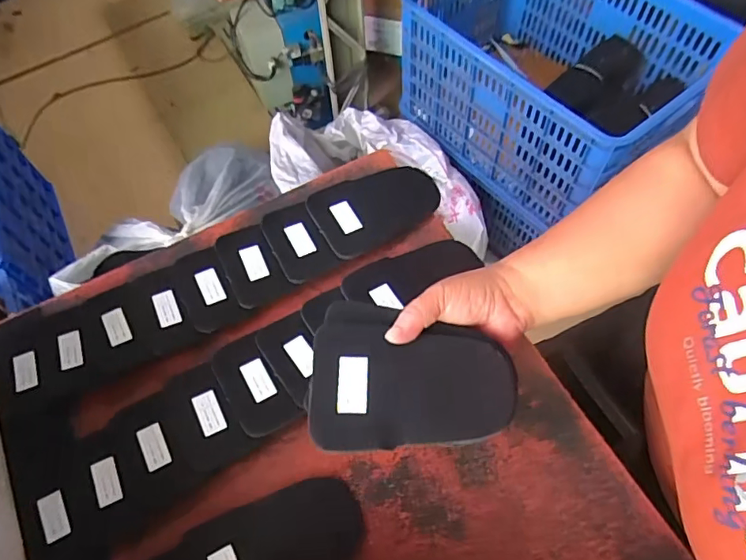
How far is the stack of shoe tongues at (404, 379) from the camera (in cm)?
37.5
